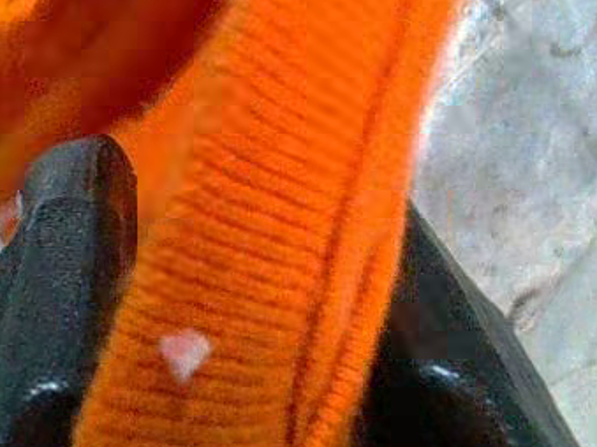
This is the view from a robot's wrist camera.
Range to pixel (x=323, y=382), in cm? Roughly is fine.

Looks like 6 centimeters.

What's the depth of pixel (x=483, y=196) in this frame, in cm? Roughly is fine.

Pixel (x=483, y=196) sits about 99 centimeters away.

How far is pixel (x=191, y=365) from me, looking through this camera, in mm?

I'd say 57 millimeters.

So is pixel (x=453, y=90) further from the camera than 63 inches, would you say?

no

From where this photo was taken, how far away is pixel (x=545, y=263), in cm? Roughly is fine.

Roughly 102 centimeters from the viewpoint.

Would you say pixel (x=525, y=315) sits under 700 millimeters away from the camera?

no

